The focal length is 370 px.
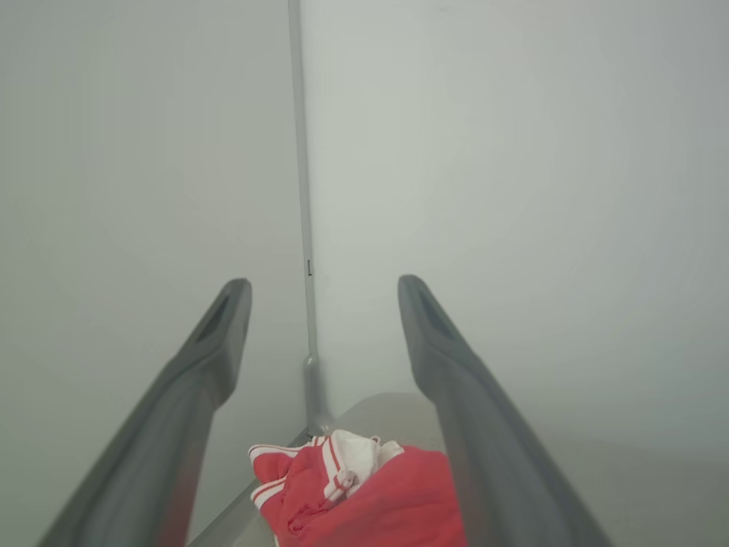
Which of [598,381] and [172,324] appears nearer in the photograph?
[172,324]

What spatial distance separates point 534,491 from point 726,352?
676 millimetres

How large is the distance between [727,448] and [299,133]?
2.855ft

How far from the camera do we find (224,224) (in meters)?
0.586

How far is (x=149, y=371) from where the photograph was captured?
49.4cm

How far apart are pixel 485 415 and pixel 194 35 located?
620 millimetres

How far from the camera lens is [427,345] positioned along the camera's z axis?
0.264 feet

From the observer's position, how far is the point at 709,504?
1.158 feet

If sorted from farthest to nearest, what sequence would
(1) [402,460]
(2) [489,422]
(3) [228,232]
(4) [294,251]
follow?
(4) [294,251] → (3) [228,232] → (1) [402,460] → (2) [489,422]

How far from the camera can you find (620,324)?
1.901 ft

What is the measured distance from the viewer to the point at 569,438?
45.2cm

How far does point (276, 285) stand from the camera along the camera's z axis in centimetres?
72.3

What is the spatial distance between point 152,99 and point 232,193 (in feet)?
0.588

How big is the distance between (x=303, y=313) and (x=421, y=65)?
1.752ft

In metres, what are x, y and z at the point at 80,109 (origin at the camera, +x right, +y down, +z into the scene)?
(-0.316, -0.183, 0.378)

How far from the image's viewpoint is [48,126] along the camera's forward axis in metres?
0.354

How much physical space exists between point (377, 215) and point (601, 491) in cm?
52.0

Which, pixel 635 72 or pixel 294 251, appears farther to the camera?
pixel 294 251

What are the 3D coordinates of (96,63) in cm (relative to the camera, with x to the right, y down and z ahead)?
(-30.5, -23.9, 38.5)

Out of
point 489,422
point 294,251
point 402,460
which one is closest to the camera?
point 489,422

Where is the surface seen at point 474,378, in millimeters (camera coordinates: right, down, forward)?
(20, 20, 71)

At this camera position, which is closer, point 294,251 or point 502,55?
point 502,55

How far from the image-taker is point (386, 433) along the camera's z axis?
18.16 inches
